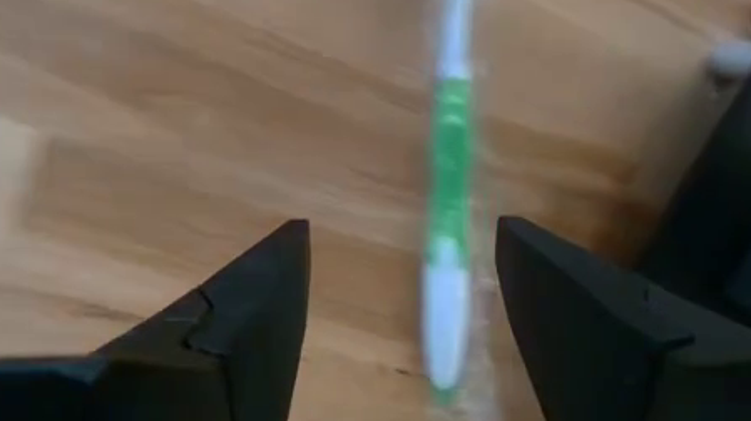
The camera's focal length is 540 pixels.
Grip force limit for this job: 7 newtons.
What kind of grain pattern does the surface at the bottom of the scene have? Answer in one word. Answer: Wood
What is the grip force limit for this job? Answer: 7 newtons
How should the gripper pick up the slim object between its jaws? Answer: Grip gently across its narrow middle.
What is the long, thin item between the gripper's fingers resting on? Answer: It is lying on a flat brown surface.
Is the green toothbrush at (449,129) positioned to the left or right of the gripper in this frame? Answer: right
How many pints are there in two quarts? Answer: There are four pints in two quarts.
